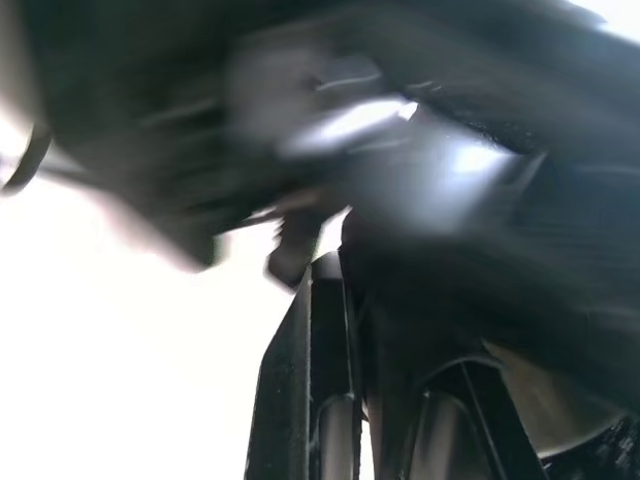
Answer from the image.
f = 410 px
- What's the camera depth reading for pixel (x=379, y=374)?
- Approx. 0.062 m.
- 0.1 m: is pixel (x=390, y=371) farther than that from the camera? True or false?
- False.
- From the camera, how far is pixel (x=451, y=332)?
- Approx. 0.062 m.
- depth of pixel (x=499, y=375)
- Approx. 0.057 m.
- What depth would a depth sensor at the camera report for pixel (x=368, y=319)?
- Approx. 0.067 m.
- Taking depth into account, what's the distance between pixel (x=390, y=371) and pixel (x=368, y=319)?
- Approx. 0.009 m.
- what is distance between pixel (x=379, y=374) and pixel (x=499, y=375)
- Approx. 0.017 m.
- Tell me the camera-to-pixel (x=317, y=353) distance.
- Approx. 0.060 m.
